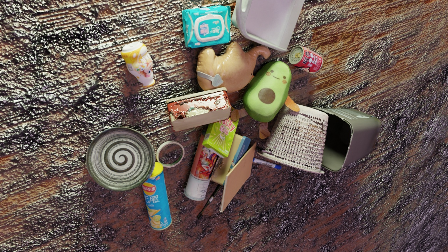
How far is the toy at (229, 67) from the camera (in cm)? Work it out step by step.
Opposite edges: (197, 56), (269, 56)
Physical size parallel to the image plane ≈ 20.2 cm
Size in pixels = 269 - 197 = 72 px
Focal length ≈ 320 px
Distance = focal length · physical size / size in pixels = 320 · 20.2 / 72 = 89.8 cm
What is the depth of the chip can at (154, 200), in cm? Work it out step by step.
Opposite edges: (155, 162), (165, 228)
Physical size parallel to the image plane ≈ 20.2 cm
Size in pixels = √((165 - 155)² + (228 - 162)²) = 67 px
Distance = focal length · physical size / size in pixels = 320 · 20.2 / 67 = 96.5 cm
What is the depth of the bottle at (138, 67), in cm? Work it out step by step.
Opposite edges: (130, 43), (149, 86)
Physical size parallel to the image plane ≈ 11.7 cm
Size in pixels = √((149 - 130)² + (86 - 43)²) = 47 px
Distance = focal length · physical size / size in pixels = 320 · 11.7 / 47 = 79.7 cm
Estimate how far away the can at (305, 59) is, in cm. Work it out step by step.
Opposite edges: (290, 51), (321, 67)
Physical size parallel to the image plane ≈ 11.0 cm
Size in pixels = √((321 - 290)² + (67 - 51)²) = 35 px
Distance = focal length · physical size / size in pixels = 320 · 11.0 / 35 = 100.6 cm
